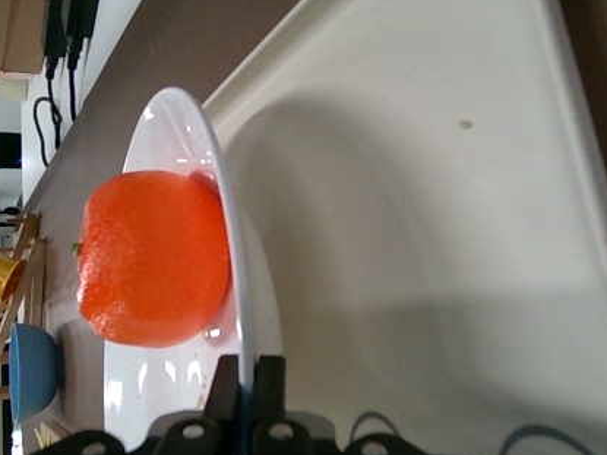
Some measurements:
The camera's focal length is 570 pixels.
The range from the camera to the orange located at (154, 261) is 8.2 in.
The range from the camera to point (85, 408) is 25.2 in.
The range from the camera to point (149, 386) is 11.6 in.
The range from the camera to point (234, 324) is 9.0 in.
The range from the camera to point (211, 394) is 5.5 in.
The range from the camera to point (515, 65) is 5.8 in.
